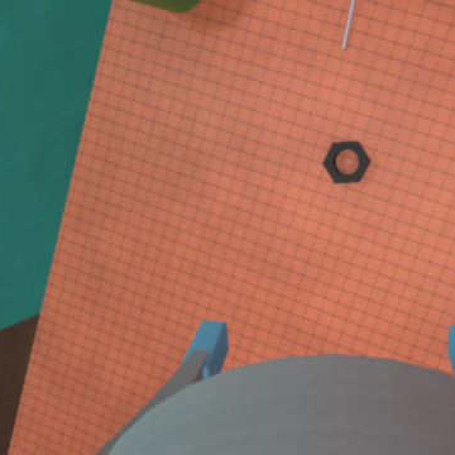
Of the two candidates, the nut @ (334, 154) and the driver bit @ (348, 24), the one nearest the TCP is the nut.
